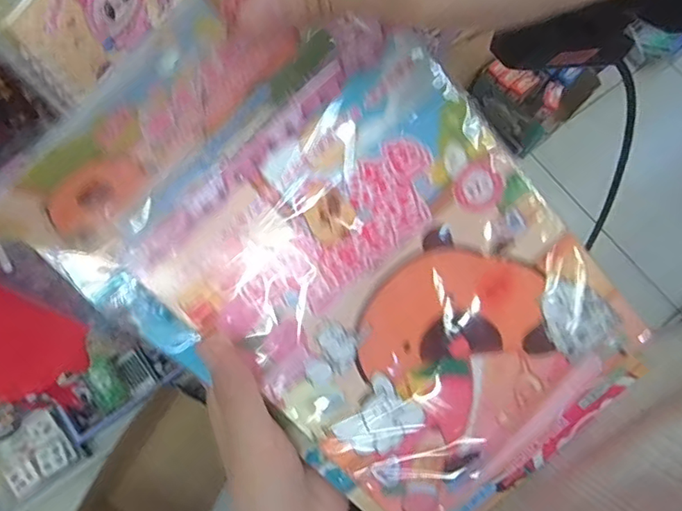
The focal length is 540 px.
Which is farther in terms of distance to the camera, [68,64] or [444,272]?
[68,64]

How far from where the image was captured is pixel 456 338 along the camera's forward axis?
0.740 feet

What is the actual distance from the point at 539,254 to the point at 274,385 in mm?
121

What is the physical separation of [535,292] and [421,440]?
8.0 cm

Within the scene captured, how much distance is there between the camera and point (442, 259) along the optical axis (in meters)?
0.218

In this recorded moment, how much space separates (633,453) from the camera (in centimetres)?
22.0

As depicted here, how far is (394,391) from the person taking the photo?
0.750ft

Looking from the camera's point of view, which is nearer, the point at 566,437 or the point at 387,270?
the point at 387,270

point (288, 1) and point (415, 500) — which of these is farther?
point (415, 500)

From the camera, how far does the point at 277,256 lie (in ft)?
0.684

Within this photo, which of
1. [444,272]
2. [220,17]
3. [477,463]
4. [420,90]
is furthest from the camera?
[477,463]

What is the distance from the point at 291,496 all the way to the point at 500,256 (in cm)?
13.2

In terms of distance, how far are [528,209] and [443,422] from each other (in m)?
0.097

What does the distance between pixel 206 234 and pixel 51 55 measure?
0.439ft

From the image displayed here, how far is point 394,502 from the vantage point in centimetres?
24.1

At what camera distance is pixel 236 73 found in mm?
170

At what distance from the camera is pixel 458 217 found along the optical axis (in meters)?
0.214

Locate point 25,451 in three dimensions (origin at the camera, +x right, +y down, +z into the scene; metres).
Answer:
(-0.737, 0.458, 1.246)

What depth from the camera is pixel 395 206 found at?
0.210m

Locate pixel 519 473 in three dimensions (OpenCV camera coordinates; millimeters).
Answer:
(82, 100, 253)

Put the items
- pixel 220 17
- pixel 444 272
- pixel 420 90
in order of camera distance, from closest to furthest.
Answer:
1. pixel 220 17
2. pixel 420 90
3. pixel 444 272

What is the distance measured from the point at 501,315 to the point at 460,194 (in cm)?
5.4

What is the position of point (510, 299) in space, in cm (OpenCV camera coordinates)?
(7.0, 1.8, 22.5)
